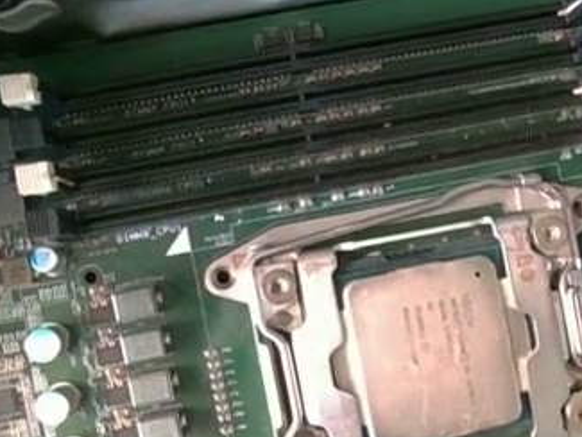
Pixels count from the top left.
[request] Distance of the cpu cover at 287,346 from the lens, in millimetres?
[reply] 171 millimetres.
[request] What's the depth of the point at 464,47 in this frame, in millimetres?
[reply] 182 millimetres.
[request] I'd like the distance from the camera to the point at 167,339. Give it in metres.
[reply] 0.172 metres.
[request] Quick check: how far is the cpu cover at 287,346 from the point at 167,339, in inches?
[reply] 1.2 inches.
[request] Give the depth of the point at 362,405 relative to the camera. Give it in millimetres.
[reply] 169 millimetres.
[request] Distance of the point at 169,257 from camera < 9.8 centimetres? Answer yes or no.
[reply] No.
